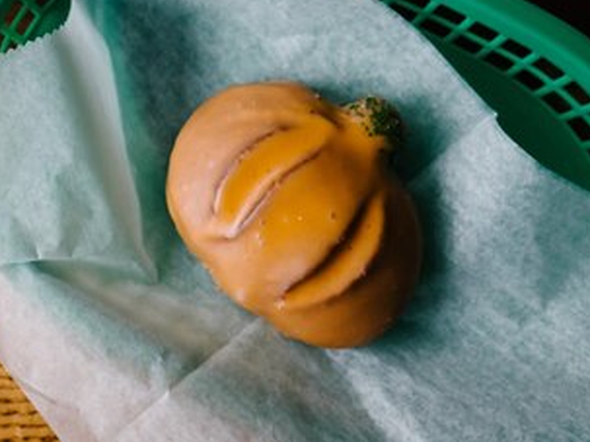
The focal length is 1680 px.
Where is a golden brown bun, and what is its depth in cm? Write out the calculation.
Position in the image: (298, 211)
Endpoints: (209, 100), (390, 324)
Span in the image = √((390 - 209)² + (324 - 100)²) = 288 px
Physical span ≈ 8.4 cm
Depth = focal length × physical span / span in the image = 1680 × 8.4 / 288 = 49.0 cm
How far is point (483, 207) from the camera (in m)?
0.505
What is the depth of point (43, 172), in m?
0.508
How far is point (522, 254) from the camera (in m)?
0.501
